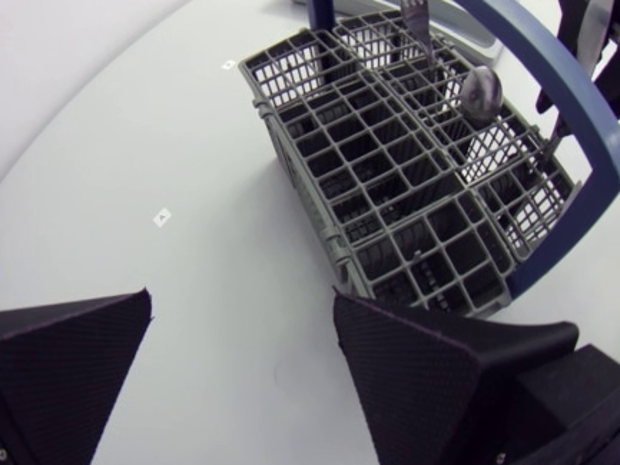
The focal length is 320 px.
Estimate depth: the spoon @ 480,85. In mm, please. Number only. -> 160
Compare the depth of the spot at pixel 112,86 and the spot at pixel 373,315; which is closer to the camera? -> spot at pixel 373,315
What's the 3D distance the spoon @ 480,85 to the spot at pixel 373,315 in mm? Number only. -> 157
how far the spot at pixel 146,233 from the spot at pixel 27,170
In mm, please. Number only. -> 317
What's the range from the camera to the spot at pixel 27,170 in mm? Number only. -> 378
